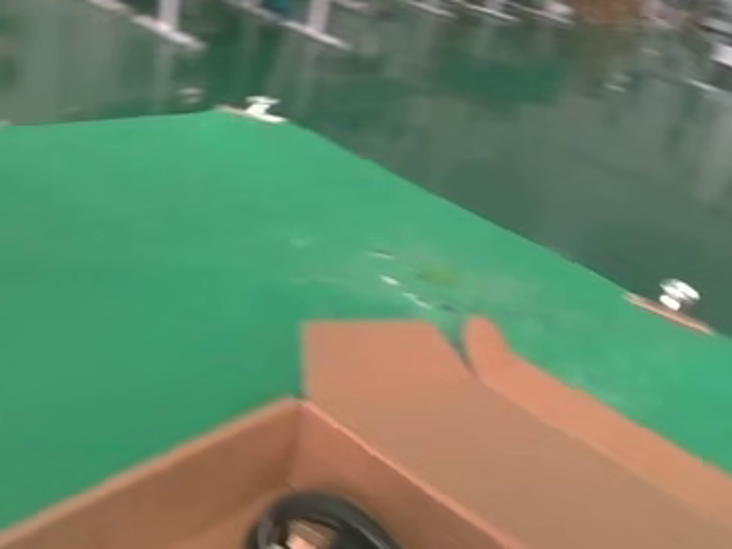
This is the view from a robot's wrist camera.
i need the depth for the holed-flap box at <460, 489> 0.38 metres
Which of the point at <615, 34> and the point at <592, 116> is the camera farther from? the point at <615, 34>
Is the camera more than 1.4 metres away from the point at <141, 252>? no
